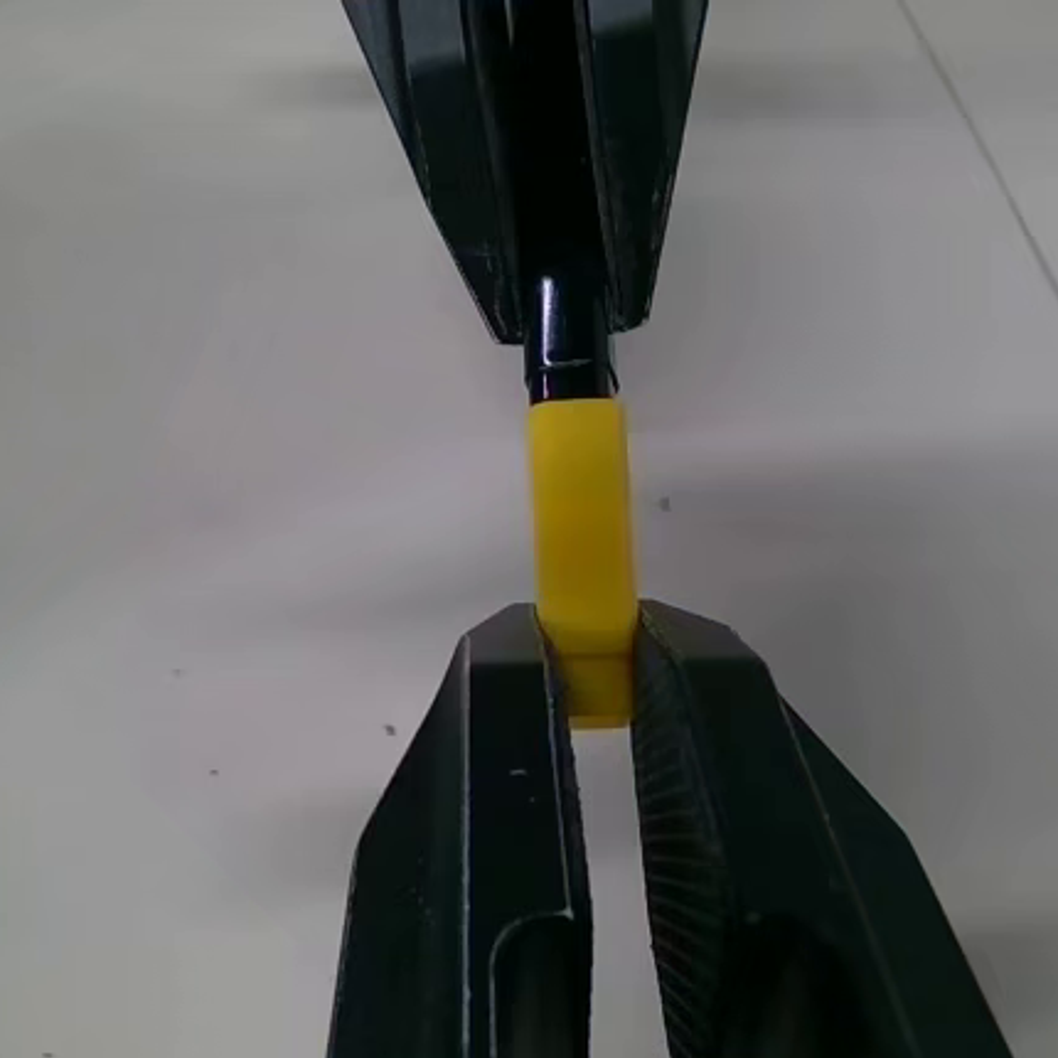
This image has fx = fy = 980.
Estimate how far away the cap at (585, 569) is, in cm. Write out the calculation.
Physical size ~ 3.2 cm
Edges: (576, 398), (594, 728)
Apparent size = sqrt((594 - 576)**2 + (728 - 398)**2) = 330 px
Distance from the camera = focal length * physical size / apparent size = 980 * 3.2 / 330 = 9.5 cm
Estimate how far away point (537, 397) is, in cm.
9.8
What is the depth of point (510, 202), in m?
0.096
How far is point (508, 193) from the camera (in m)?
0.096
